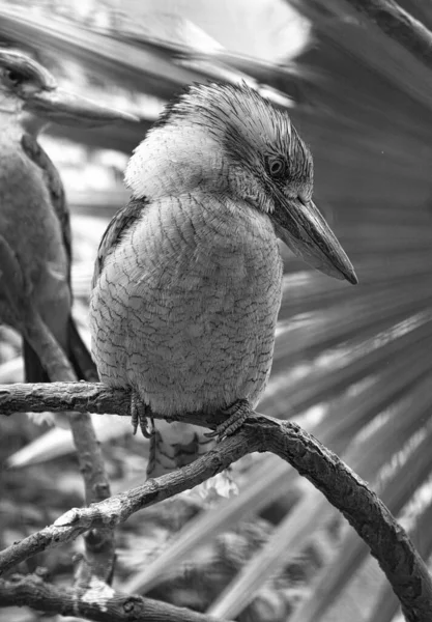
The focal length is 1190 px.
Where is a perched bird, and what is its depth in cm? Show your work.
Location: (205, 261)
Edge pixels: (152, 473), (246, 87)
Size in pixels = √((246 - 152)² + (473 - 87)²) = 397 px
Physical size ≈ 27.0 cm
Depth = focal length · physical size / size in pixels = 1190 · 27.0 / 397 = 80.9 cm
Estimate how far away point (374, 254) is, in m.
0.977
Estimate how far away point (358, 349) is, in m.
0.979
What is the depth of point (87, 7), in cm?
104.4
